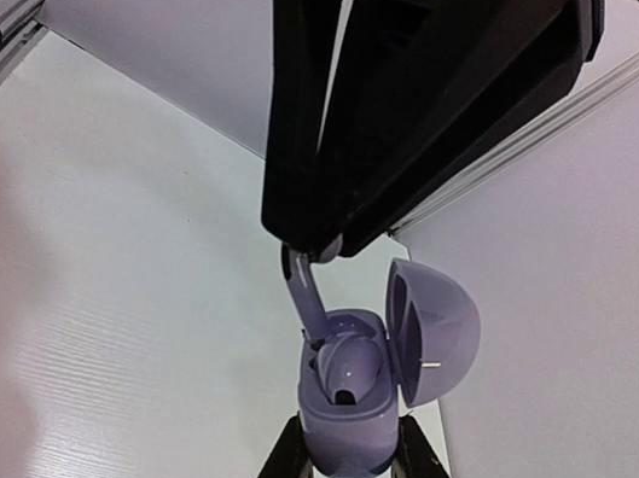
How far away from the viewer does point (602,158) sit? I'd say 53.9 cm.
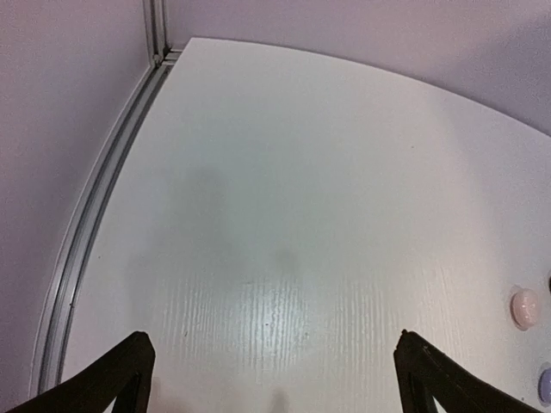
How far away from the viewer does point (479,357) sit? I'd say 22.4 cm.
